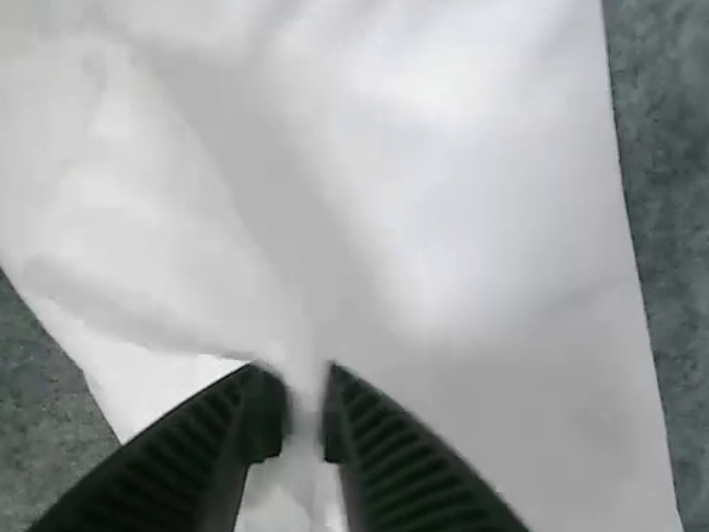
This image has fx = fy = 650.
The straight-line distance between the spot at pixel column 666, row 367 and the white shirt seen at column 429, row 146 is 0.09 metres.
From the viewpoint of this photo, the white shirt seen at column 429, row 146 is 0.14 metres away.
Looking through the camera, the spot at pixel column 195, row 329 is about 0.14 metres away.
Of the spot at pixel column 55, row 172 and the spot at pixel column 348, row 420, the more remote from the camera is the spot at pixel column 55, row 172.
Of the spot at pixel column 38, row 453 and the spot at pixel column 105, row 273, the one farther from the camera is the spot at pixel column 38, row 453.
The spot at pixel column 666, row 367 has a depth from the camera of 0.17 metres.
